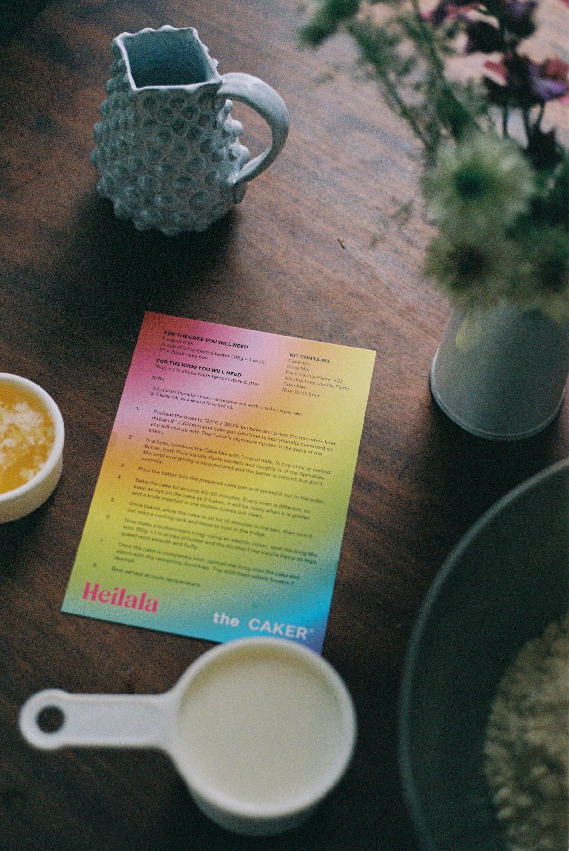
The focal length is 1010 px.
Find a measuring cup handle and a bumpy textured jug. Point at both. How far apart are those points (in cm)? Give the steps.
Measuring cup handle: pixel (97, 721), depth ≈ 49.6 cm
Bumpy textured jug: pixel (178, 133), depth ≈ 60.0 cm
Gap across the image ≈ 32.1 cm
Depth gap = 60.0 − 49.6 = 10.4 cm
Straight-line distance = √(gap across the image² + depth gap²) = √(32.1² + 10.4²) = 33.7 cm
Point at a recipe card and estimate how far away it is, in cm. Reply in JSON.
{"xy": [223, 483], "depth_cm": 61.3}
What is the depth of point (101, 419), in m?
0.63
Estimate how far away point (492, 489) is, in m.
0.61
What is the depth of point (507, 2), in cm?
46.5
